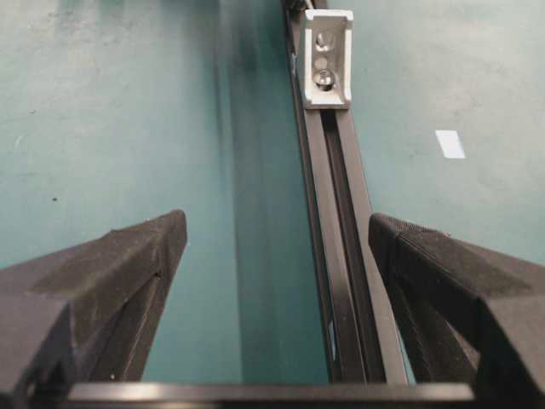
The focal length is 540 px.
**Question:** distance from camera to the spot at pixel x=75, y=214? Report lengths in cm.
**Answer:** Roughly 22.3 cm.

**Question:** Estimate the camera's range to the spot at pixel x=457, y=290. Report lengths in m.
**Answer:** Close to 0.106 m.

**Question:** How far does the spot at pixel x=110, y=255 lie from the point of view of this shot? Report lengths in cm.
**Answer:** Approximately 11.5 cm.

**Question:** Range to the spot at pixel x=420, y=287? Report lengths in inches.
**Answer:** Close to 5.0 in.

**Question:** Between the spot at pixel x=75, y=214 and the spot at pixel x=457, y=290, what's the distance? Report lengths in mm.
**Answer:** Straight line: 165 mm.

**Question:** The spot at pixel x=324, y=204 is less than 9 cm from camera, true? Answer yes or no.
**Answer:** no

